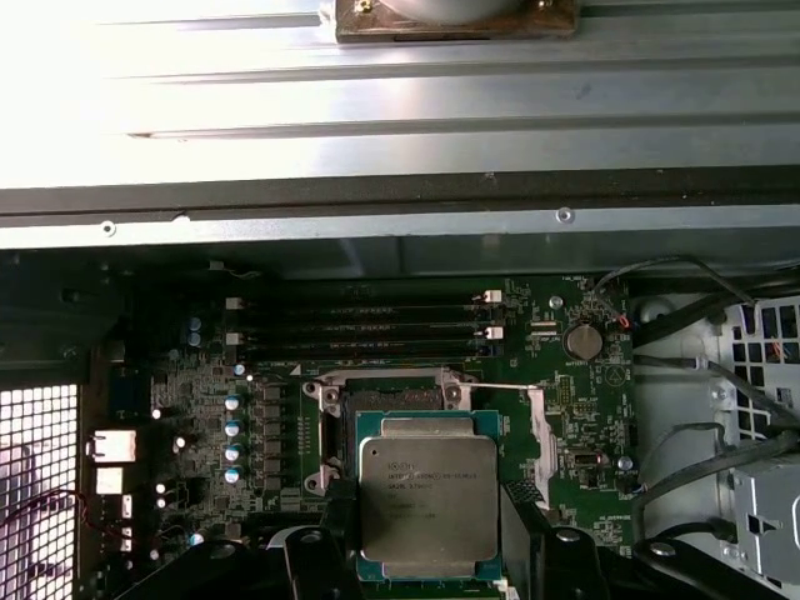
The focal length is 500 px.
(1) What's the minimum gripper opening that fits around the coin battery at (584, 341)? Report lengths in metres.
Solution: 0.022 m
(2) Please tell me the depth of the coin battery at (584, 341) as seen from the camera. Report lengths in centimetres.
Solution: 28.7 cm
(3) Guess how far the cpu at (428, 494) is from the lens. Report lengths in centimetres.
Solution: 15.0 cm
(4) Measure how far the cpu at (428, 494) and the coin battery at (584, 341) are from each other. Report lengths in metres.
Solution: 0.173 m
